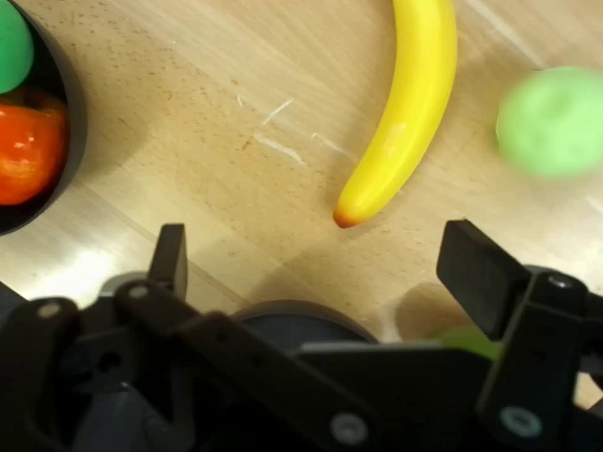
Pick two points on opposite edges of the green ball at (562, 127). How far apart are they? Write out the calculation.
True span ≈ 6.6 cm
Endpoints: (553, 68), (571, 176)
Apparent span = sqrt((571 - 553)^2 + (176 - 68)^2) = 109 px
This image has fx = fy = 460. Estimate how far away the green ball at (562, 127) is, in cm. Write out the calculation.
Depth = focal length * true span / apparent span = 460 * 6.6 / 109 = 27.9 cm
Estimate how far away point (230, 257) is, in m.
0.376
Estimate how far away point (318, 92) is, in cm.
33.8
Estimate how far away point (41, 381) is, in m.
0.082
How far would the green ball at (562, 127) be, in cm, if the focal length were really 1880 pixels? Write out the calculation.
Depth = focal length * true span / apparent span = 1880 * 6.6 / 109 = 113.8 cm
